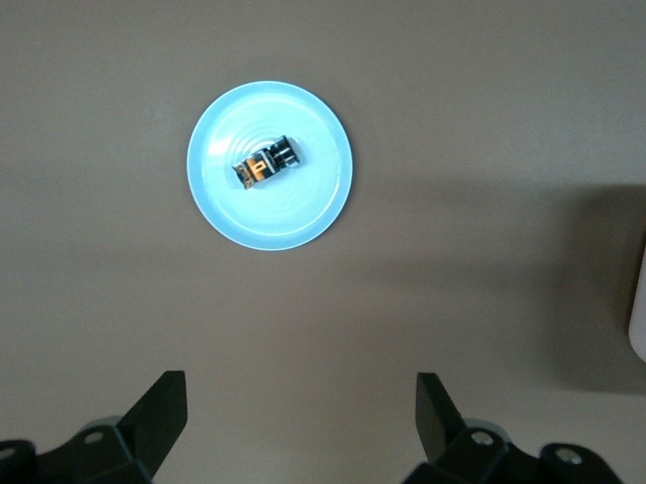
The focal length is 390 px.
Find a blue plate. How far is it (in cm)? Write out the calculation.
Pixel: (288, 209)
Opposite edges: (269, 82), (269, 249)
Apparent size = 249 - 82 = 167 px
True size: about 18.4 cm
Depth = focal length * true size / apparent size = 390 * 18.4 / 167 = 43.0 cm
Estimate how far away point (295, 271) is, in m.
0.47
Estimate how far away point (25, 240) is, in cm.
48.3
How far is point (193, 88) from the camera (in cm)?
43.7
